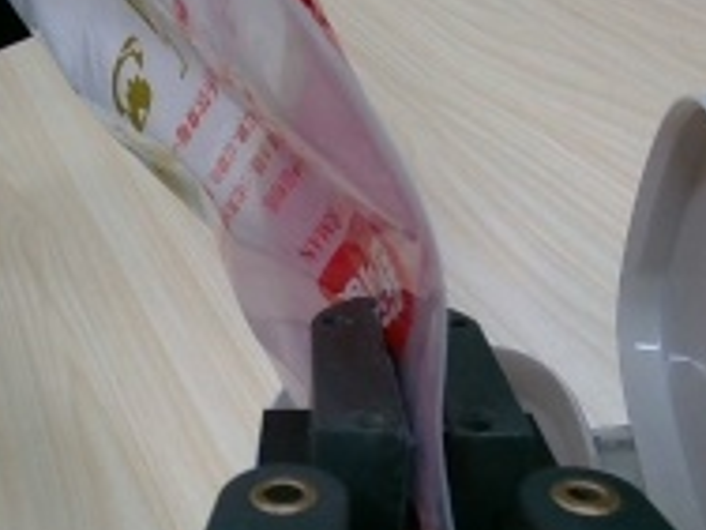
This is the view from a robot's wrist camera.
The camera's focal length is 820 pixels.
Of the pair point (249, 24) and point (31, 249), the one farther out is point (31, 249).
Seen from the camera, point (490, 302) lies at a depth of 34cm.
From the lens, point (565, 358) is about 32cm away.
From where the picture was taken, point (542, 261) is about 35cm away.
